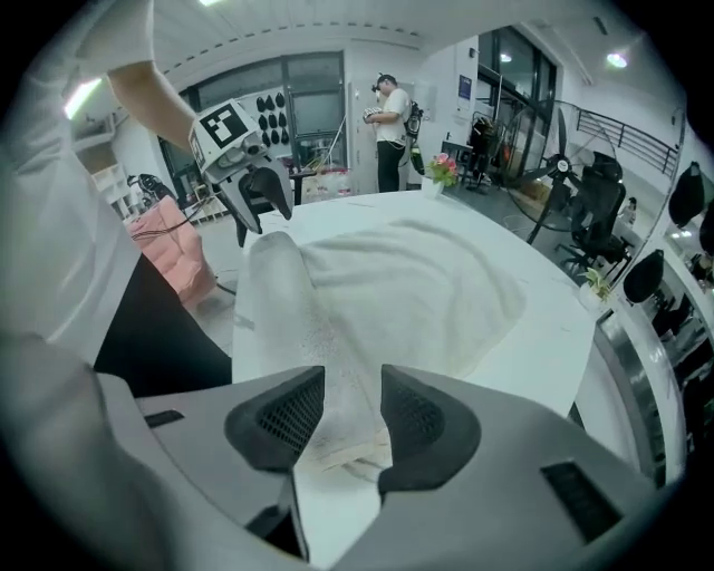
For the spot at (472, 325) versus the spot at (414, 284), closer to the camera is the spot at (472, 325).
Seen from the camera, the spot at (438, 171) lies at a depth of 46.3 centimetres.
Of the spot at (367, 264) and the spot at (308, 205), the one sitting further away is the spot at (308, 205).
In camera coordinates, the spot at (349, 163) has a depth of 231.8 centimetres.
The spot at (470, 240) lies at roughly 34.6 centimetres from the camera.
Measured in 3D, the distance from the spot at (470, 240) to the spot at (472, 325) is 24.6 centimetres.
